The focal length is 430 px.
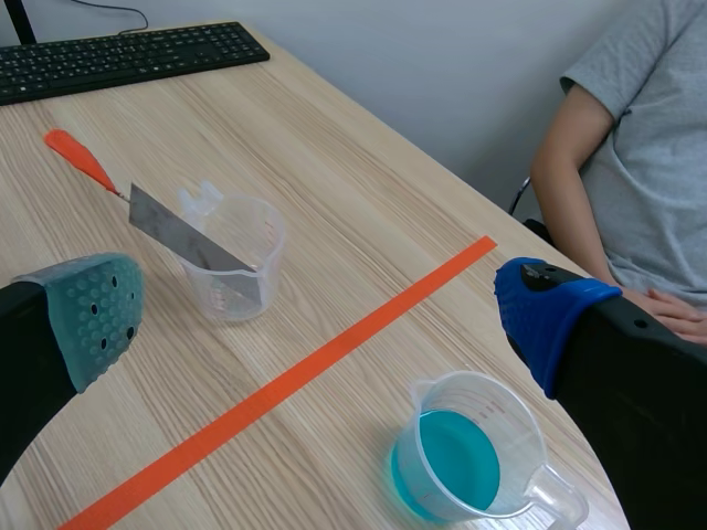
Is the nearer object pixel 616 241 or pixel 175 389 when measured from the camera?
pixel 175 389

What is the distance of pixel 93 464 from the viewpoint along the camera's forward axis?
0.997ft

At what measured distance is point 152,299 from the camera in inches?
15.65

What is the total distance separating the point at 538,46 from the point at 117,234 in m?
0.825

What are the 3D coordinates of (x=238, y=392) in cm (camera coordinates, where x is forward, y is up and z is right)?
(35.7, -10.7, -10.0)

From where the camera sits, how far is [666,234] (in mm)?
678

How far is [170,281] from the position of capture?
1.357 feet

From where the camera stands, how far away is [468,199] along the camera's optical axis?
1.919 feet

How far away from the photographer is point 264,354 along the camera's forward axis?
0.383 m

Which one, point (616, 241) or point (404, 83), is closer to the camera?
point (616, 241)

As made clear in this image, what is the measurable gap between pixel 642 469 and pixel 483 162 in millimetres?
1050

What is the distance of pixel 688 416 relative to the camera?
6.2 centimetres

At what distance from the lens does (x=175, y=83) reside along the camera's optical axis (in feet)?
2.084

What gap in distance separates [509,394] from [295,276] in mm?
237

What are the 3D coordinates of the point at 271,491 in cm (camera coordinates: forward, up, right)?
(31.3, -16.7, -6.4)

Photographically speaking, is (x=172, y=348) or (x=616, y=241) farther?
(x=616, y=241)

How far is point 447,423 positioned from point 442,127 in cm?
78.3

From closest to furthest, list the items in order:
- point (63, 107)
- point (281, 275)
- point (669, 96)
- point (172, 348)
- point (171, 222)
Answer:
point (171, 222) → point (172, 348) → point (281, 275) → point (63, 107) → point (669, 96)

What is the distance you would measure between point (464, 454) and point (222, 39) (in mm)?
722

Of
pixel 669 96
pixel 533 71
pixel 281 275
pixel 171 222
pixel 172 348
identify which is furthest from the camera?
pixel 533 71

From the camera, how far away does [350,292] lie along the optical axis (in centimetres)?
44.7

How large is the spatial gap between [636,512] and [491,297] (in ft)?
1.366

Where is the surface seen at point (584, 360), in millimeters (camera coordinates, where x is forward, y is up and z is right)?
(84, -19, 44)
